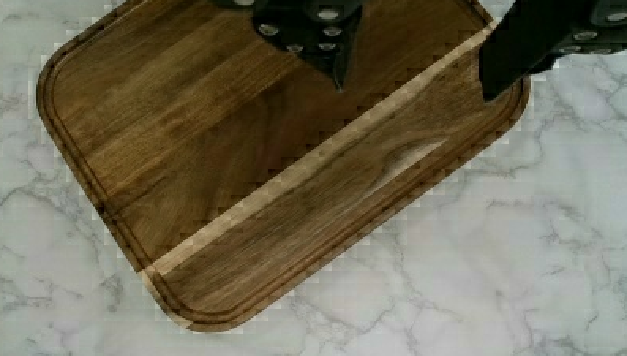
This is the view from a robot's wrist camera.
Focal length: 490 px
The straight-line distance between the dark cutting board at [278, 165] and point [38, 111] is 9.3 inches.
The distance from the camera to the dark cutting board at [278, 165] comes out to 17.0 inches.
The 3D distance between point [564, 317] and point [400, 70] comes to 10.1 inches.
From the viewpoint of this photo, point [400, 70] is 17.1 inches away.
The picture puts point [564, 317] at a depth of 16.4 inches.
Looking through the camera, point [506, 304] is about 16.6 inches away.
